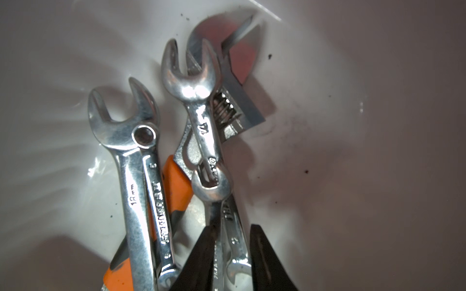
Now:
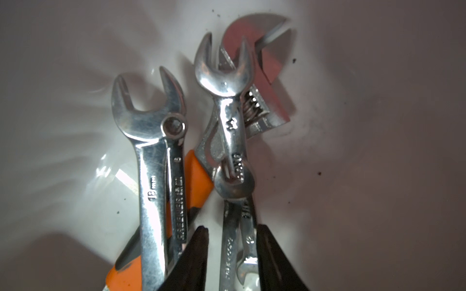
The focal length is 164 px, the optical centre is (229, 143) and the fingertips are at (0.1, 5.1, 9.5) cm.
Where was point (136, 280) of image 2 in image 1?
[128, 279]
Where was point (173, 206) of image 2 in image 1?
[155, 211]
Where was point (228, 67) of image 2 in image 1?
[196, 71]
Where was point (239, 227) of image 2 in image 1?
[223, 228]
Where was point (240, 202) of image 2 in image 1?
[220, 205]
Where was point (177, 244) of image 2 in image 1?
[162, 246]
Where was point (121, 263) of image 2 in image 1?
[115, 263]
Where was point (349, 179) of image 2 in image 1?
[340, 176]
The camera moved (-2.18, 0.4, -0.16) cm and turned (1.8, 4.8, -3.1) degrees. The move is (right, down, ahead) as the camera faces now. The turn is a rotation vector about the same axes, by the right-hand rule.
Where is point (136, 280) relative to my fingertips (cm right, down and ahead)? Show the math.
Same point in image 1: (128, 279)
Lens distortion: small
Corrected for the turn = (128, 279) rotated by (-1.8, -4.8, 3.1) degrees = (97, 290)
Disparity in x = 97 - 136 = -39 px
Pixels from centre = 97 - 229 = -132 px
Depth = (focal length × move right - pixels from centre × move ahead) / disparity = (164 × (-2.18) - (-132) × (-0.16)) / (-39) = (-357.52 - 21.12) / (-39) = -378.64 / (-39) = 9.7 cm
Right of the camera ≈ -5.6 cm
Down from the camera ≈ 7.6 cm
Offset = (right, down, depth) - fingertips = (-5.6, 7.6, 9.7) - (0.1, 5.1, 9.5) = (-5.7, 2.5, 0.2) cm
Between the fingers? no
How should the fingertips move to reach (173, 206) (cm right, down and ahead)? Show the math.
Same point in image 1: (155, 211)
Lens distortion: small
Corrected for the turn = (155, 211) rotated by (-1.8, -4.8, 3.1) degrees = (133, 216)
Disparity in x = 133 - 173 = -40 px
Pixels from centre = 133 - 229 = -96 px
Depth = (focal length × move right - pixels from centre × move ahead) / disparity = (164 × (-2.18) - (-96) × (-0.16)) / (-40) = (-357.52 - 15.36) / (-40) = -372.88 / (-40) = 9.3 cm
Right of the camera ≈ -3.2 cm
Down from the camera ≈ 3.4 cm
Offset = (right, down, depth) - fingertips = (-3.2, 3.4, 9.3) - (0.1, 5.1, 9.5) = (-3.3, -1.7, -0.2) cm
Between the fingers? maybe
